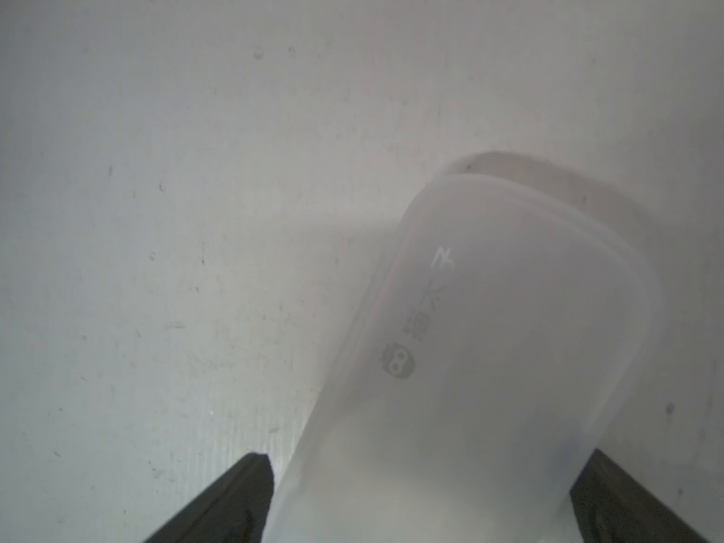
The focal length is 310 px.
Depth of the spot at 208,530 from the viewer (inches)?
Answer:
2.6 inches
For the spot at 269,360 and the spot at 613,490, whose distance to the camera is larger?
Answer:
The spot at 269,360
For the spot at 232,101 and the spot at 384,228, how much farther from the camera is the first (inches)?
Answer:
0.9 inches
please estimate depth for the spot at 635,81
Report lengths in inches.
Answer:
3.3 inches
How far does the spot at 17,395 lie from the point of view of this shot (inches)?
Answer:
7.3 inches
